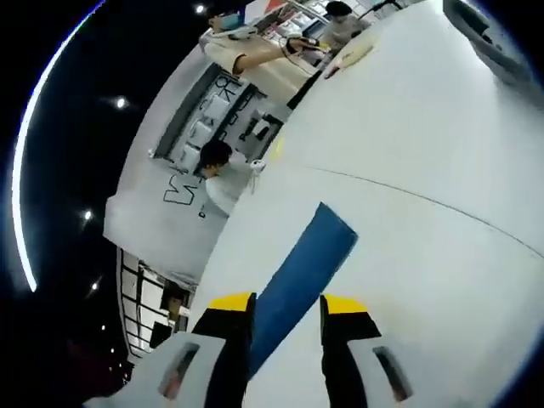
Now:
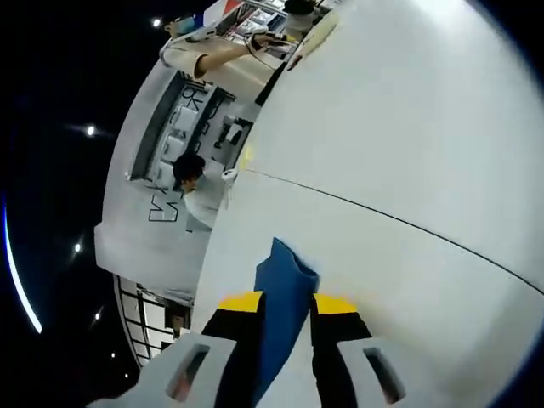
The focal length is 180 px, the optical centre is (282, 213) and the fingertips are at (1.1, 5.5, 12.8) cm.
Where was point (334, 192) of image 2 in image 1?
[365, 176]
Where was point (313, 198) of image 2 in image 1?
[343, 183]
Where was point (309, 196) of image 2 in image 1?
[340, 182]
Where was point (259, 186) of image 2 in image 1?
[287, 176]
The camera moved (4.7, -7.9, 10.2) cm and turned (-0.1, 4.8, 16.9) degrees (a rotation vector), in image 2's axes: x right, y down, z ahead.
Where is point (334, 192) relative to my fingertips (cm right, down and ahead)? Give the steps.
In image 1: (365, 176)
Lens distortion: too large to triangulate
Estimated depth ≈ 15.0 cm
Right of the camera ≈ 4.5 cm
Down from the camera ≈ -1.8 cm
Offset = (right, down, depth) - fingertips = (4.5, -1.8, 15.0) - (1.1, 5.5, 12.8) = (3.4, -7.3, 2.2) cm
Between the fingers? no
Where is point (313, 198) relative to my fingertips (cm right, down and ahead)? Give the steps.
In image 1: (343, 183)
Lens distortion: too large to triangulate
Estimated depth ≈ 17.7 cm
Right of the camera = (x - centre x) * depth / focal length = (313 - 282) * 17.7 / 180 = 3.0 cm
Down from the camera = (y - centre y) * depth / focal length = (198 - 213) * 17.7 / 180 = -1.5 cm
Offset = (right, down, depth) - fingertips = (3.0, -1.5, 17.7) - (1.1, 5.5, 12.8) = (1.9, -7.0, 4.9) cm
Between the fingers? no
